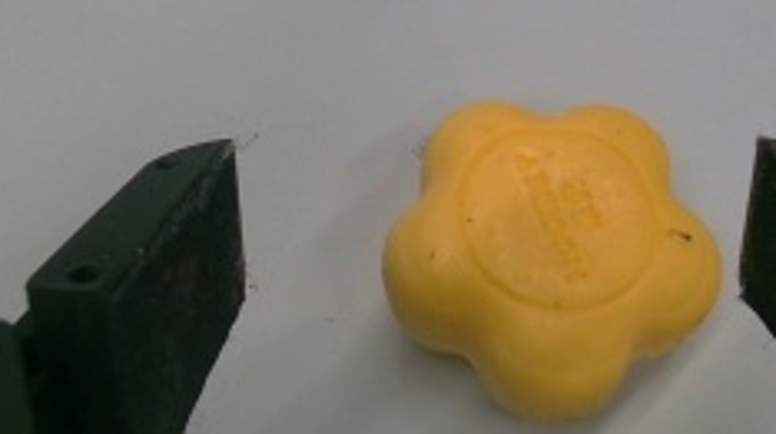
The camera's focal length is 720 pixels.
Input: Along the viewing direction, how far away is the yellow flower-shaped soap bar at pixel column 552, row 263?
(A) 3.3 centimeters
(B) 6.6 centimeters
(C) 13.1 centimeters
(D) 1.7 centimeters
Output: C
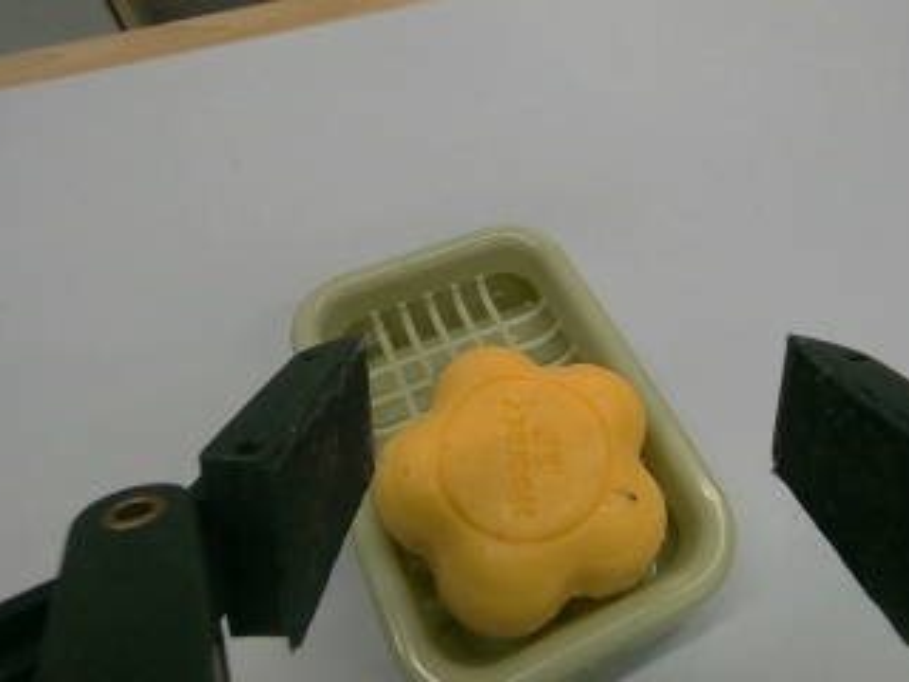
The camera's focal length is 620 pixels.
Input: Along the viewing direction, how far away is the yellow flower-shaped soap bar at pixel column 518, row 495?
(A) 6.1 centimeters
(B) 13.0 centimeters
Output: B
